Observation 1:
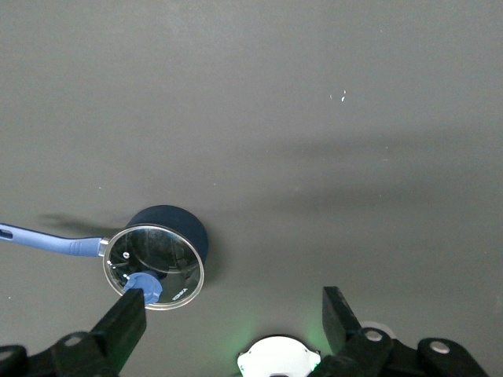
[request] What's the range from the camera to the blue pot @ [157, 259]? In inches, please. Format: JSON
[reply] {"answer_in": 20.4}
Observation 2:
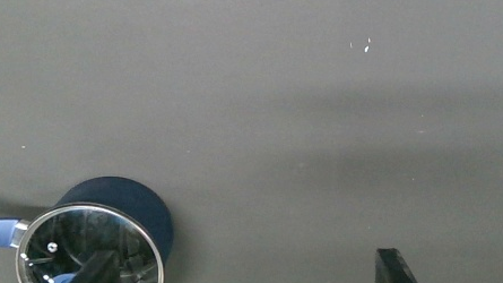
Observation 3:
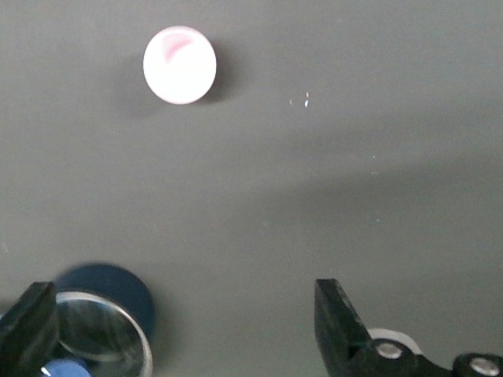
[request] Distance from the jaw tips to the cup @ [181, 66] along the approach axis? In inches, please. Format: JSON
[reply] {"answer_in": 13.3}
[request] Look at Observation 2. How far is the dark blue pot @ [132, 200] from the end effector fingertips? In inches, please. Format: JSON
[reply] {"answer_in": 16.3}
